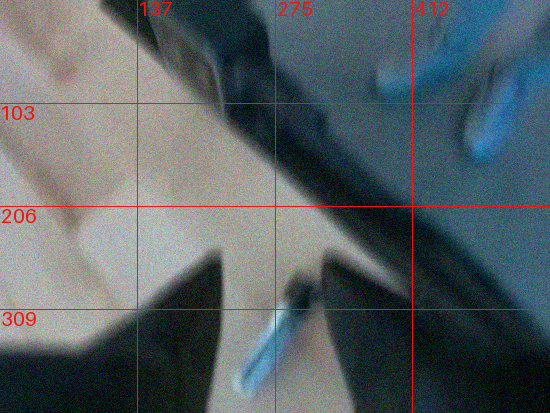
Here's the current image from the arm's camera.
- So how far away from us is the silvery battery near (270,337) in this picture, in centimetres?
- 15.3 centimetres
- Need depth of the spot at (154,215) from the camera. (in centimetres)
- 17.5 centimetres
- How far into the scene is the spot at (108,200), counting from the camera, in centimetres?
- 17.8 centimetres
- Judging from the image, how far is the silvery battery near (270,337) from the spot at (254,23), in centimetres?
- 12.3 centimetres
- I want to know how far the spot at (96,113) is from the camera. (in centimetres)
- 19.1 centimetres
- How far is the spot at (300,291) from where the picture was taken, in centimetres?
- 15.7 centimetres
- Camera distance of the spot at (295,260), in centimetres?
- 16.7 centimetres
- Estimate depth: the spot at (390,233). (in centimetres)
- 16.8 centimetres
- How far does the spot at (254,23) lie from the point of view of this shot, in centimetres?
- 13.7 centimetres
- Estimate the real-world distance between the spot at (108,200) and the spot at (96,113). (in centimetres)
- 5.0 centimetres
